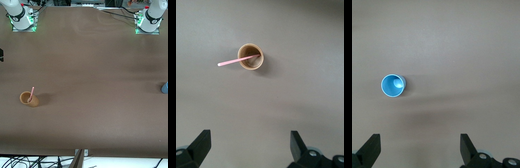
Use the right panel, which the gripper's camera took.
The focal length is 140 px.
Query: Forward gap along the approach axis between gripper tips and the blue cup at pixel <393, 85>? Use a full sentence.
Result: The forward distance from the fingertips along the gripper's axis to the blue cup at pixel <393, 85> is 405 mm.
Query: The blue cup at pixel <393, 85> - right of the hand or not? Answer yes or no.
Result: no
